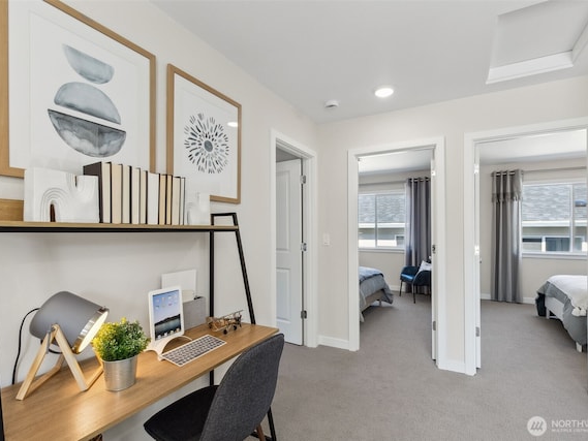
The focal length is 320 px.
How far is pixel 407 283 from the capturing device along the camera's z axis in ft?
19.7

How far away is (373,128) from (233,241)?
1923 millimetres

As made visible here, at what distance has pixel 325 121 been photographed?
135 inches

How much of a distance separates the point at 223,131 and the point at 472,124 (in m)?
2.15

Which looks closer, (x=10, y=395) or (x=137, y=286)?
(x=10, y=395)

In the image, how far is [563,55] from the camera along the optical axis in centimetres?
230

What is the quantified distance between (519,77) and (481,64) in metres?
0.47

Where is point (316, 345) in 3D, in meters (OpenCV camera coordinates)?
(0.24, 1.34, 3.45)

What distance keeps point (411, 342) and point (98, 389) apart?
3.24 meters

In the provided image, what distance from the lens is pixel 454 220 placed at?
2869mm

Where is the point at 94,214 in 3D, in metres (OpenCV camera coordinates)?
(-0.73, -0.02, 1.18)

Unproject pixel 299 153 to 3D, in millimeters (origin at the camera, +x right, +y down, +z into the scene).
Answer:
(51, -667, 3198)

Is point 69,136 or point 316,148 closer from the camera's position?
point 69,136

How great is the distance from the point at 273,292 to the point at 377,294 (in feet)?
9.06

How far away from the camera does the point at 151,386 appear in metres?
1.15

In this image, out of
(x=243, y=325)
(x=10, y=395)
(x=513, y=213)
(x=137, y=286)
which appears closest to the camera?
(x=10, y=395)

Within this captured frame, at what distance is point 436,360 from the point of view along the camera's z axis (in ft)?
9.69

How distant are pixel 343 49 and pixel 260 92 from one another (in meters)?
0.76

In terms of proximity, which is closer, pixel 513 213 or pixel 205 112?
pixel 205 112

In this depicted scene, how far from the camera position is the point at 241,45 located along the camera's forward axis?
2.03 meters

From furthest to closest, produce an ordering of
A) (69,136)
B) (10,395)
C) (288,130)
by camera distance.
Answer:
(288,130) → (69,136) → (10,395)

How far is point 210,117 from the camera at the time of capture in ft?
6.56

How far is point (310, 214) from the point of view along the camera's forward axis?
3.43 metres
